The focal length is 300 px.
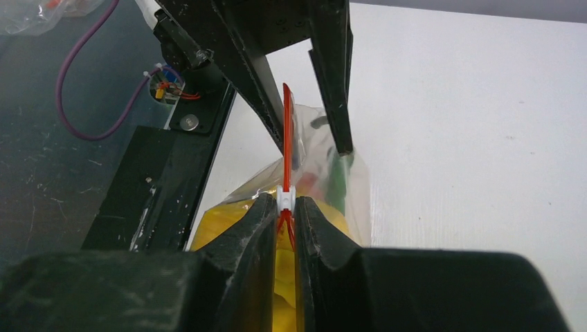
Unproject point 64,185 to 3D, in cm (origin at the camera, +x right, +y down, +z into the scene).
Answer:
(-34.3, 3.1, 44.6)

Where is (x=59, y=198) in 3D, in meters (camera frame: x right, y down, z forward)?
(-0.343, 0.050, 0.438)

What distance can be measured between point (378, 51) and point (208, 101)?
0.31m

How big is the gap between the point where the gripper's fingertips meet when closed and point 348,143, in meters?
0.05

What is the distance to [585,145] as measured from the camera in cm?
43.2

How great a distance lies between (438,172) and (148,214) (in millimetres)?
417

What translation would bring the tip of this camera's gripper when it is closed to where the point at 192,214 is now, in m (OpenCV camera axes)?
(-0.137, 0.053, 0.272)

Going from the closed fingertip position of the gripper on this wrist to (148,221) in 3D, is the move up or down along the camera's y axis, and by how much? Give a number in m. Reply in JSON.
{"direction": "down", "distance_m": 0.062}

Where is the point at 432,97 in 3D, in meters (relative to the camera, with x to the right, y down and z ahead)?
(0.230, -0.109, 0.481)

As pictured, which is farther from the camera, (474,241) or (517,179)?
(517,179)

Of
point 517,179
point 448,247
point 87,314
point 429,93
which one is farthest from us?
point 429,93

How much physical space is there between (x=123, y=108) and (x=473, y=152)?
1.840ft

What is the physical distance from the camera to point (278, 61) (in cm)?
52.9

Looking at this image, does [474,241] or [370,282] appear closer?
[370,282]

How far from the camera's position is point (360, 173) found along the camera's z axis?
43.2cm

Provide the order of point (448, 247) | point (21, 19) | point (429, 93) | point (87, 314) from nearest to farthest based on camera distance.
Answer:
point (87, 314) → point (448, 247) → point (429, 93) → point (21, 19)

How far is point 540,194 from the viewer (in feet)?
1.33

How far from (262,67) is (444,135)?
0.38 metres

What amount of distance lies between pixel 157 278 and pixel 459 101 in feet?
1.77

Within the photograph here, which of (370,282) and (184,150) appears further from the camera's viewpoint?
(184,150)

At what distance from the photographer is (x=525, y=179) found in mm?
415

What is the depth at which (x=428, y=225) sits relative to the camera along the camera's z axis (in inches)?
15.60

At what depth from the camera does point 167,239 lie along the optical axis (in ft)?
1.33

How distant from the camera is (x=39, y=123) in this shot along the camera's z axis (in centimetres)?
49.4

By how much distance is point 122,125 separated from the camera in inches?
19.18

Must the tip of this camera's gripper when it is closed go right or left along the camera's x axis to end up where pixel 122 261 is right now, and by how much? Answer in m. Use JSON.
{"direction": "left", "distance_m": 0.016}

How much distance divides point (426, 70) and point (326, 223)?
0.49m
